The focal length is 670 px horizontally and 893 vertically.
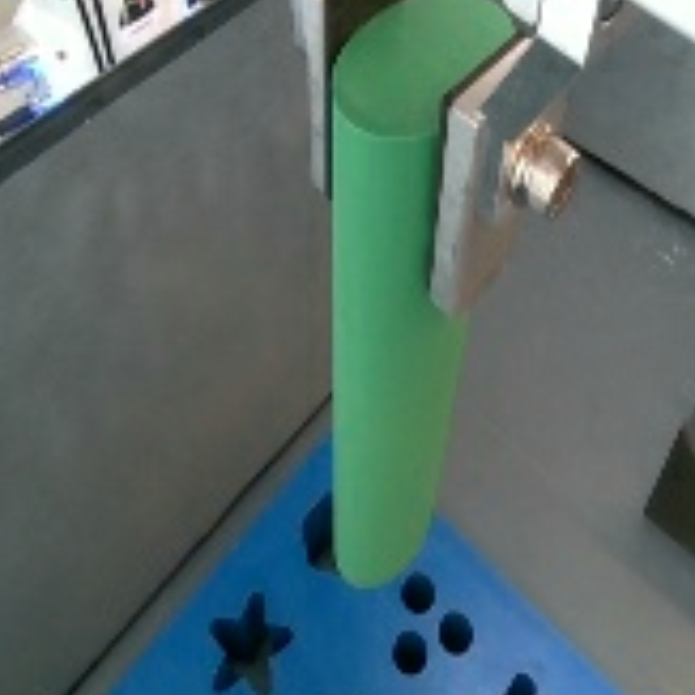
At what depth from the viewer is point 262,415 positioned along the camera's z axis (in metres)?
0.470

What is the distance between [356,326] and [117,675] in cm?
32.8

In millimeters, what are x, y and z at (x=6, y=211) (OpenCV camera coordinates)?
(-197, -59, 389)

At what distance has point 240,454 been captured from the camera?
46.1 centimetres

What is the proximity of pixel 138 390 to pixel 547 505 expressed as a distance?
0.277 metres

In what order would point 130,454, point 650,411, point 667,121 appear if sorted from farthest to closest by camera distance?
1. point 667,121
2. point 650,411
3. point 130,454

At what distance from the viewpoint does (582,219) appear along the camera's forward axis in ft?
1.936

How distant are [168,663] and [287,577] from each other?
7.2 cm

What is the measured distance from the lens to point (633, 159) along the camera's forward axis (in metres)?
0.602

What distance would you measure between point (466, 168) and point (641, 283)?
493 mm

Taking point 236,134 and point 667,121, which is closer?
point 236,134

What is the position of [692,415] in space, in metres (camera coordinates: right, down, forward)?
(0.250, 0.037, 0.476)

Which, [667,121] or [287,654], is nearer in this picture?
[287,654]

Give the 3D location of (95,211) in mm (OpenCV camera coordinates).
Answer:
(-155, -63, 415)

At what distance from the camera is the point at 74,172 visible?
0.409m

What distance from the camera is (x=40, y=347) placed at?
397mm

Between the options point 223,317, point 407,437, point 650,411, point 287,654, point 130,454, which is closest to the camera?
point 407,437

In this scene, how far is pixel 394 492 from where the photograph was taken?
202 millimetres

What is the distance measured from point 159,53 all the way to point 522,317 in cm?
31.0

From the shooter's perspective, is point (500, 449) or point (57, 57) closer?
point (500, 449)

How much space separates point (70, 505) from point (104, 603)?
2.00 inches

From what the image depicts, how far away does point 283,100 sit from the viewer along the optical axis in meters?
0.483

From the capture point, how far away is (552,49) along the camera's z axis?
10.6 centimetres
